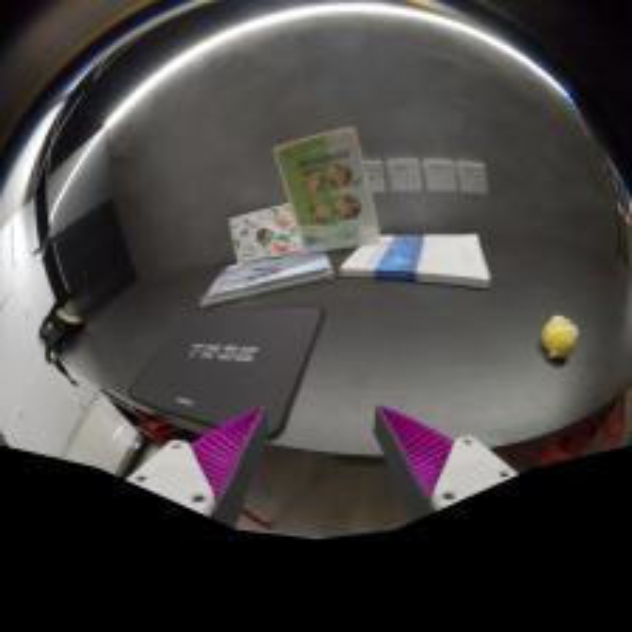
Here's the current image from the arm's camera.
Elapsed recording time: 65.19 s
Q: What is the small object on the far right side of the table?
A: A yellow ball-like object
Q: Find the distance between point (362, 314) and the camera.
A: About 38.5 cm.
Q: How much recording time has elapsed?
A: 65.19 s
Q: How far back from the lens is the dark table at (424, 354)?
A: Approximately 28.6 cm.
Q: Please compute the straight-line distance between point (385, 128) and point (452, 204).
A: About 28.0 cm apart.
Q: Are the camera and the closed laptop at (213, 362) separated by more than 20 cm?
A: yes
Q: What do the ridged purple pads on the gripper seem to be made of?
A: Flexible plastic or rubber
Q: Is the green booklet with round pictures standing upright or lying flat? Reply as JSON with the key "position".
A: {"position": "upright"}
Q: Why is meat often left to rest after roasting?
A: Resting lets the juices settle back through the meat so it stays moist when cut.
